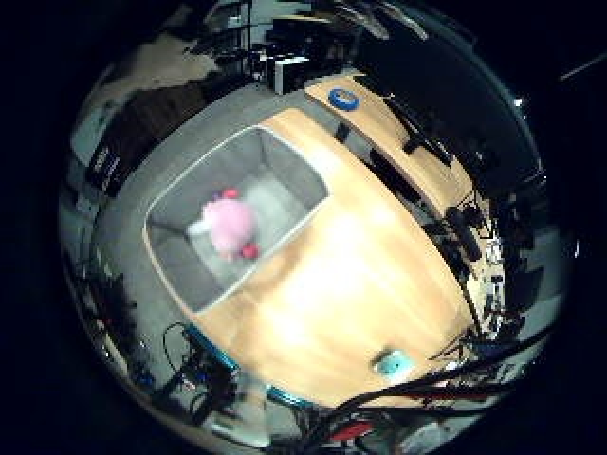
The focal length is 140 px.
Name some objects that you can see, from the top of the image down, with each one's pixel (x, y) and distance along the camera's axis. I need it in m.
blue tape roll: [342, 99], 0.501 m
gray fabric storage bin: [272, 175], 0.395 m
red object: [230, 192], 0.324 m
pink plush toy: [230, 224], 0.264 m
red object: [249, 251], 0.298 m

